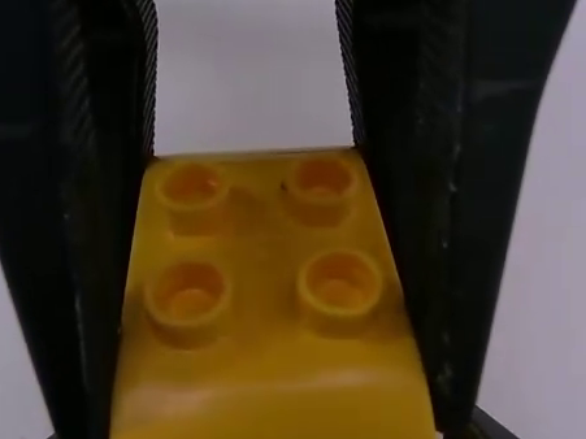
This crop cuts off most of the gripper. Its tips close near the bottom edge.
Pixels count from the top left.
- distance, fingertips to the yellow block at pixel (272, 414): 42 millimeters
